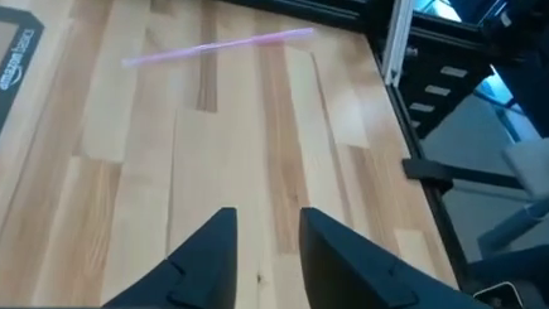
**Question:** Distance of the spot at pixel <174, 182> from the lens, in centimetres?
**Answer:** Approximately 36.6 cm.

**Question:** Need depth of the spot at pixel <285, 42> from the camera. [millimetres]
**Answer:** About 561 mm from the camera.

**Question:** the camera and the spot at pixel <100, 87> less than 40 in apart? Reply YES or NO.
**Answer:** YES

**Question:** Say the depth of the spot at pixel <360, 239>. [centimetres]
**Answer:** 8.8 cm or so.

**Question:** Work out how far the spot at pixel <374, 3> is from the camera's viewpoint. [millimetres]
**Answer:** It's roughly 610 mm from the lens.

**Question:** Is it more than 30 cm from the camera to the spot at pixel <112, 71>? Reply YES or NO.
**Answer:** YES

